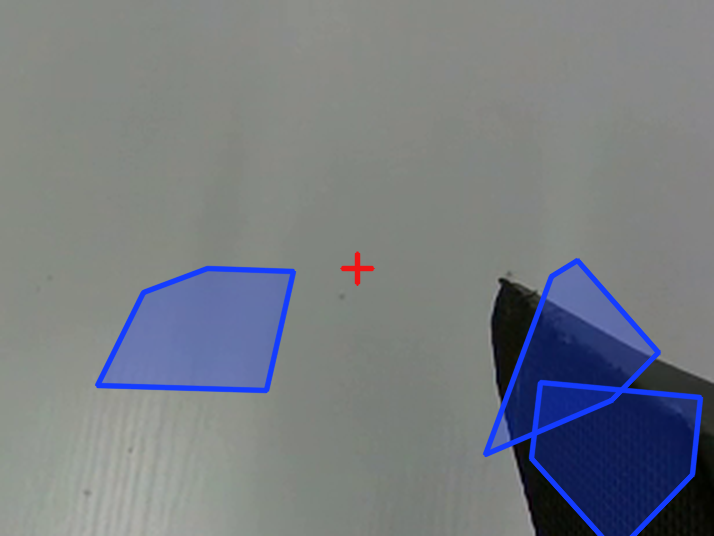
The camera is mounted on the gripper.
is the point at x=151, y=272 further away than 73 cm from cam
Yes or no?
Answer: No
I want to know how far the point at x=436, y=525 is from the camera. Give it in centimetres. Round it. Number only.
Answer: 41
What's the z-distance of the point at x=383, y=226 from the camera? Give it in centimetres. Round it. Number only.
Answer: 45
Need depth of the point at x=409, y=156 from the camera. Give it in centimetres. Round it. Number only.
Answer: 45
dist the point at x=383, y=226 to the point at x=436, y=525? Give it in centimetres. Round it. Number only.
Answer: 14
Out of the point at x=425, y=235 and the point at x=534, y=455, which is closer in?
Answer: point at x=534, y=455
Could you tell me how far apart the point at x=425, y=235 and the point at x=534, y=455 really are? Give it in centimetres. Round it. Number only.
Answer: 31
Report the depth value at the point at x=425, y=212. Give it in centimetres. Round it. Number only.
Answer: 45
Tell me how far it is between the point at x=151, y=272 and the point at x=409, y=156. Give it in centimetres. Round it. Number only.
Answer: 14
